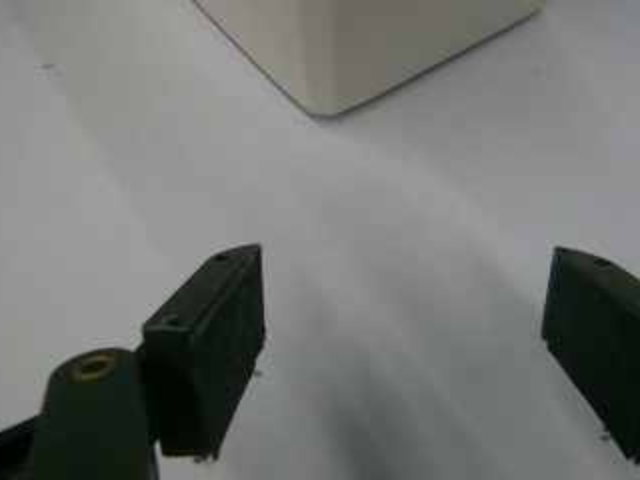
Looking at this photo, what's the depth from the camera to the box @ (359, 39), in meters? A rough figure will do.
0.16
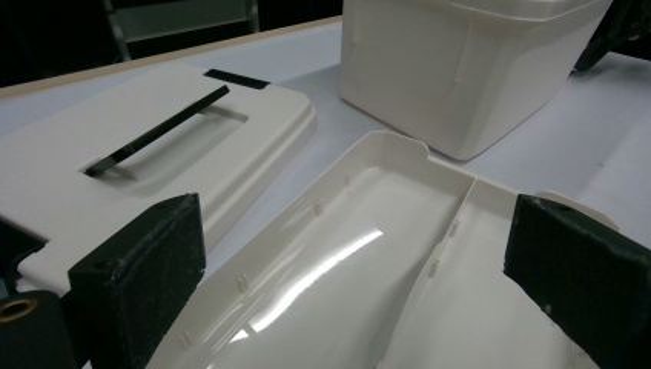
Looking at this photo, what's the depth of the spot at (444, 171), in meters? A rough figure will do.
0.25
